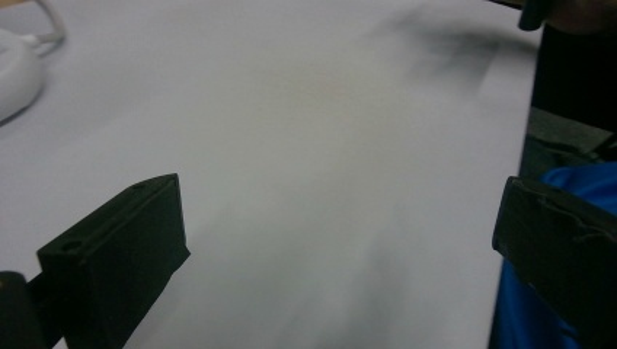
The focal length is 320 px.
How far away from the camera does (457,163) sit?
0.757ft

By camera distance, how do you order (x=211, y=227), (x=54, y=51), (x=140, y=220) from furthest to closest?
(x=54, y=51)
(x=211, y=227)
(x=140, y=220)

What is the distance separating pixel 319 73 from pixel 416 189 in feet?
0.492

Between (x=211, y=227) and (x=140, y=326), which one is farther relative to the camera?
(x=211, y=227)

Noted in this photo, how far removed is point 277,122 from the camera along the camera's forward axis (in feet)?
0.795

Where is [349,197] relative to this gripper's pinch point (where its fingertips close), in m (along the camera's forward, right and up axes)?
(0.087, 0.017, -0.007)

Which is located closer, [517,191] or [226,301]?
[517,191]

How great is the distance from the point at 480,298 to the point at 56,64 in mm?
359

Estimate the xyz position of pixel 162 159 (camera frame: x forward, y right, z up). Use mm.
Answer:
(207, -96, 10)

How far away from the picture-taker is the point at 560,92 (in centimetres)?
111.9

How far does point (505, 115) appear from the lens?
0.907 feet

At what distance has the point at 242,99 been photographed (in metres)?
0.259

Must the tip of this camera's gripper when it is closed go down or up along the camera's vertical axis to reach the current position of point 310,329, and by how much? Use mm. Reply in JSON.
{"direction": "down", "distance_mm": 64}

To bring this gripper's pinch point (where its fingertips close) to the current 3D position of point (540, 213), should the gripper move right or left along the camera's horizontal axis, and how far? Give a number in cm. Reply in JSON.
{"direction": "right", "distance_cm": 4.4}

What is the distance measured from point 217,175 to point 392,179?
115 millimetres

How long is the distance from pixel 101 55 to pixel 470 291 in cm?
34.2

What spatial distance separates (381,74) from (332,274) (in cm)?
21.3

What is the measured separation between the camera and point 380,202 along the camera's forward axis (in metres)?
0.199

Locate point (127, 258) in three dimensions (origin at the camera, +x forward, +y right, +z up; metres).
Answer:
(0.067, -0.038, -0.018)

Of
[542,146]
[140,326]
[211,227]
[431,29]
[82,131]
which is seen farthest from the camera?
[431,29]

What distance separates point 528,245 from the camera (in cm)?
7.6

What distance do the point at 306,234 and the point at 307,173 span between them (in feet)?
0.153

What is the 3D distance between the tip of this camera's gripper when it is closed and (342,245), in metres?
0.071

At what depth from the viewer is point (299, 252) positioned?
17.2 cm

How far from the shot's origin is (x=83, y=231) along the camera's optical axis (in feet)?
0.204

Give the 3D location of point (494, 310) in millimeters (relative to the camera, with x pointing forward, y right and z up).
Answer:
(160, 94, -69)

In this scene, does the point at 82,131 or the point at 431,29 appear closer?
the point at 82,131
